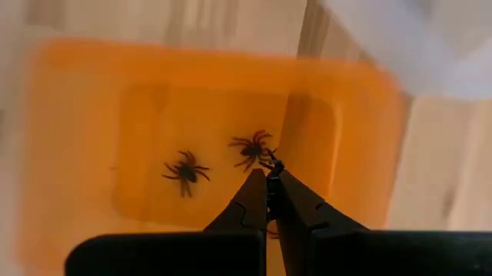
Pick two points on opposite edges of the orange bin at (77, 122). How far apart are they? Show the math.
True size ≈ 27.9 cm
Edge pixels: (27, 155), (393, 174)
Size in the image = sqrt((393 - 27)^2 + (174 - 155)^2) = 366 px
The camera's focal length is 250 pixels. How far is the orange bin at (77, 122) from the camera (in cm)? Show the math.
Distance from the camera = focal length * true size / size in the image = 250 * 27.9 / 366 = 19.1 cm
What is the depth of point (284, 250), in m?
0.08
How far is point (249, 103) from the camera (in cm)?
18.2
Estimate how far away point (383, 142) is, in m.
0.18
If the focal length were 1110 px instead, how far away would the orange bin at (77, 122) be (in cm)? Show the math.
Distance from the camera = focal length * true size / size in the image = 1110 * 27.9 / 366 = 84.6 cm
